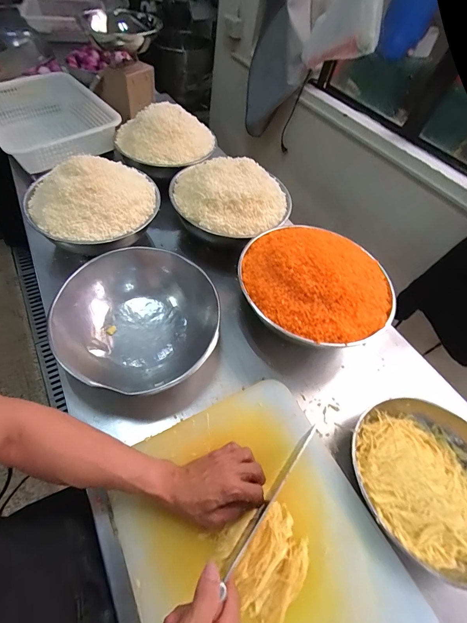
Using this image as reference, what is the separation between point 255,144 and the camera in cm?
182.7

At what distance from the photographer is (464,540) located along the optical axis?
52.1 cm

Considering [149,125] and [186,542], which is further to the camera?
[149,125]

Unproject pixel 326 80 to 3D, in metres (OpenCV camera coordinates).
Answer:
(0.421, -1.089, 1.399)

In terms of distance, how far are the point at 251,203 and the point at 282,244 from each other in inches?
6.22

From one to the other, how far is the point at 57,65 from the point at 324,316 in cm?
178.0

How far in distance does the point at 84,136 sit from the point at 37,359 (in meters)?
1.17

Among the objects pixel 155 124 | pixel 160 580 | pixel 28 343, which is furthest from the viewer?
pixel 28 343

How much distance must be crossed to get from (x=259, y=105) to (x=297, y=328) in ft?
4.92

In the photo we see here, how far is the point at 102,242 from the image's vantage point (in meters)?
0.63

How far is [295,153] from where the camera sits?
65.58 inches

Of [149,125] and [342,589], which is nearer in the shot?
[342,589]

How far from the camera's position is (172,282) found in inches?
26.15

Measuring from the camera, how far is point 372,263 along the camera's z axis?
65.5 centimetres

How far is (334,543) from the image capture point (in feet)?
1.64

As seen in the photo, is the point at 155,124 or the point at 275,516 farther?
the point at 155,124

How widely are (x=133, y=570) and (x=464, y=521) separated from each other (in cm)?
49.0

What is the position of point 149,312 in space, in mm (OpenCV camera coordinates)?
(-192, -4, 670)

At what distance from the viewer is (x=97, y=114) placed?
1.10 metres

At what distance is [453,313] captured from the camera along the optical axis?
120.1cm

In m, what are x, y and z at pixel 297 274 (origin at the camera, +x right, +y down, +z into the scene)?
(0.112, -0.073, 0.577)

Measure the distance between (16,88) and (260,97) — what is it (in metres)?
1.13

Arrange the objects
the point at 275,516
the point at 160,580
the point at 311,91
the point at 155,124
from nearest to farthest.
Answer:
the point at 160,580
the point at 275,516
the point at 155,124
the point at 311,91
